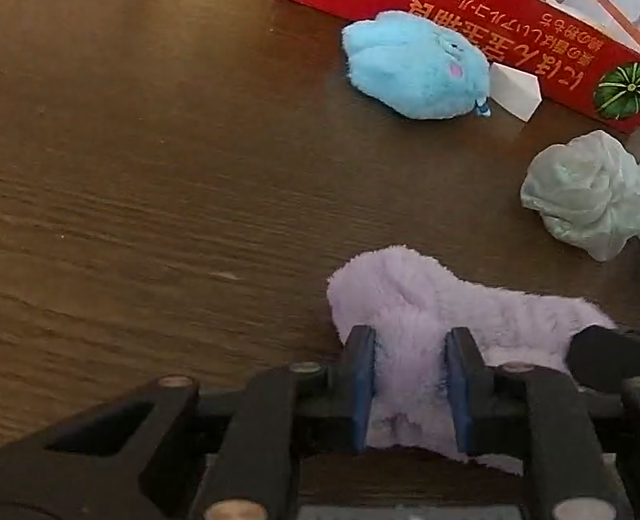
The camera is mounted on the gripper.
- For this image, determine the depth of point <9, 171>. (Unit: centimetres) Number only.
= 19.5
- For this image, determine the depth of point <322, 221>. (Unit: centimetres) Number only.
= 24.0
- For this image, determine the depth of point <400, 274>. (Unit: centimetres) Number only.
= 16.3
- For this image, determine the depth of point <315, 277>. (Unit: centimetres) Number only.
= 21.8
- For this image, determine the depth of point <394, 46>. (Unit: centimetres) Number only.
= 31.5
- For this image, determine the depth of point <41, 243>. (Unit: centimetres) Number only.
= 18.1
